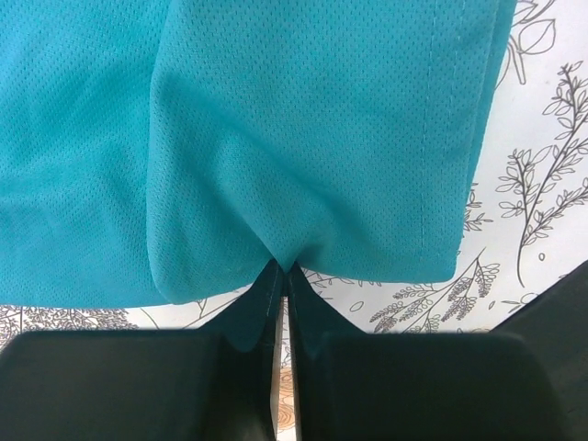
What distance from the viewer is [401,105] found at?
10.3 centimetres

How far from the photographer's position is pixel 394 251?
13.0cm

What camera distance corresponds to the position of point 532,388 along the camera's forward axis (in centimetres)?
3.0

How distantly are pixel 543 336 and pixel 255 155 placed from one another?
15.8 centimetres

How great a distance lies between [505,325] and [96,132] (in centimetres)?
18.6

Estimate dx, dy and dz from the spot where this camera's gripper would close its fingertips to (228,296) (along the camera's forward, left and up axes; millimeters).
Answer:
(14, 25, -15)

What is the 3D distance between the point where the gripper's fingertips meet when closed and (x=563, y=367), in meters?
0.153

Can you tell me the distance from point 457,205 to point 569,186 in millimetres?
40

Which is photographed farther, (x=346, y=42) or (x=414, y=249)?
(x=414, y=249)

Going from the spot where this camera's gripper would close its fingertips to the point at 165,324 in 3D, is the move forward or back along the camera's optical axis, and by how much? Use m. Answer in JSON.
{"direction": "forward", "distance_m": 0.029}

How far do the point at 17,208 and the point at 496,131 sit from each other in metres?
0.172

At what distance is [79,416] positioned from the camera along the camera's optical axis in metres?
0.029

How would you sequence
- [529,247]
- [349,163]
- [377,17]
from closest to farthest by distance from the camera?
[377,17], [349,163], [529,247]

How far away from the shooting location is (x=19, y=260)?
151 mm

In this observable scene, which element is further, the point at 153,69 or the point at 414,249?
the point at 414,249

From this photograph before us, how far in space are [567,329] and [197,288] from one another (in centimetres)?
16.6

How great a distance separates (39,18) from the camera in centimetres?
10.1

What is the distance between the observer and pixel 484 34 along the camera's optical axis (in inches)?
3.58

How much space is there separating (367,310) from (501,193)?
7.3cm

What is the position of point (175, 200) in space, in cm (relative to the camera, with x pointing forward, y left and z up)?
(12.2, 3.8, 0.8)

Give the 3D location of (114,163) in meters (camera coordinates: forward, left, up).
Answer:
(0.124, 0.060, 0.021)

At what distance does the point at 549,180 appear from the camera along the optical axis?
120mm

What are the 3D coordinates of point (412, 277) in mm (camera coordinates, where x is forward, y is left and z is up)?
(139, -49, -21)

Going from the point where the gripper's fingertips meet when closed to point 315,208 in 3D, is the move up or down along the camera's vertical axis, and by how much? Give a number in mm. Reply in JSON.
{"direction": "up", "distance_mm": 23}

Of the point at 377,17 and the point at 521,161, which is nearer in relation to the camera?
the point at 377,17

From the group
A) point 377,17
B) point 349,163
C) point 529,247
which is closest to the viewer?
point 377,17

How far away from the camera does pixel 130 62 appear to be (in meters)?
0.106
